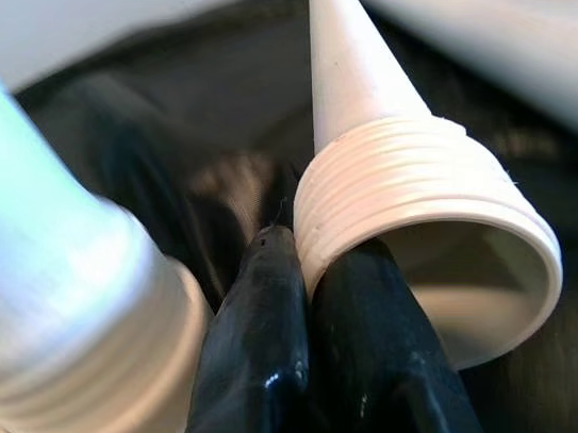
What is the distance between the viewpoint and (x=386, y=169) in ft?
0.234

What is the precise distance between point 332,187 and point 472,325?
41 millimetres

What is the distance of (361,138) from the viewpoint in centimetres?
8.0

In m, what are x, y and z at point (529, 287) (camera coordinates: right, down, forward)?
(0.044, 0.013, 0.081)

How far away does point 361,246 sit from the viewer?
7.0cm

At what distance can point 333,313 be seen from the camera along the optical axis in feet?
0.215

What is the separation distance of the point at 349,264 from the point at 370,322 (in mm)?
11

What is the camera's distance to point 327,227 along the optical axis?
2.82 inches

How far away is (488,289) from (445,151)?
0.030 meters

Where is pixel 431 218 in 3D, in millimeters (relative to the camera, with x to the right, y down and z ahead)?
(22, 0, 67)

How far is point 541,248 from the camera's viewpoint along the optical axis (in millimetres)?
72

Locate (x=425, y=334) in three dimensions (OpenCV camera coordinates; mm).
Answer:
(19, 16, 60)

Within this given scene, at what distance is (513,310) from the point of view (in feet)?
0.275

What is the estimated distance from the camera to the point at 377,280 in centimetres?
6.5

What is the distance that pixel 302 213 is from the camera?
81mm

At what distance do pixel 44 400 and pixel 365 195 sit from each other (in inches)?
3.03
